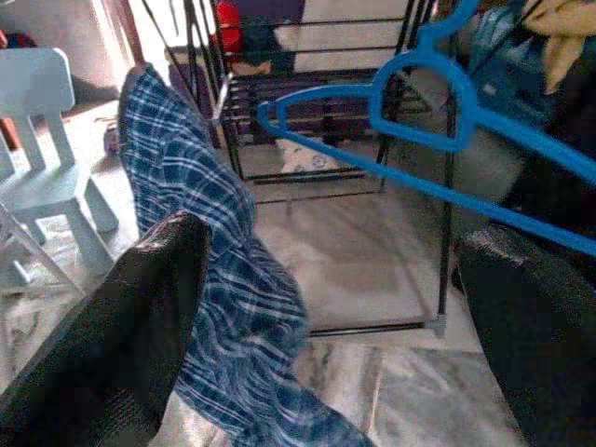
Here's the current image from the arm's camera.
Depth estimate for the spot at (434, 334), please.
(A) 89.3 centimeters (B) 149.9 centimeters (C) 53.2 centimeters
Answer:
A
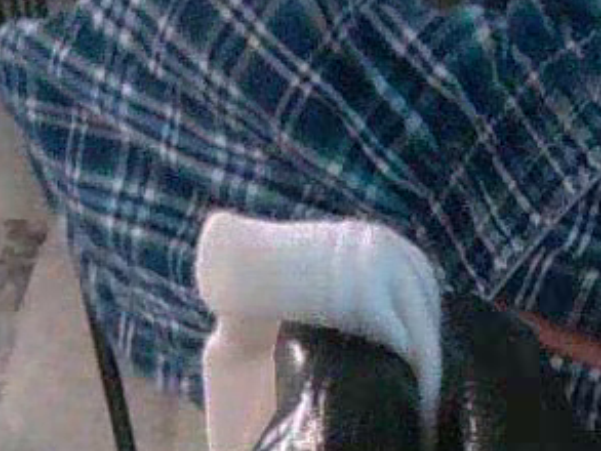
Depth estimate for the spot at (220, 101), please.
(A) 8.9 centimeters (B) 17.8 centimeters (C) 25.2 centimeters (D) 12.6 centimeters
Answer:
B
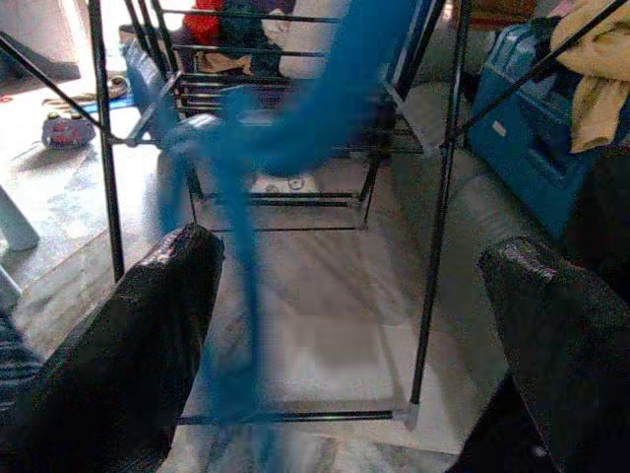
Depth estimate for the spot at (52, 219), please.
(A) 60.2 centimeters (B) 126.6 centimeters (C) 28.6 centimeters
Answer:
B
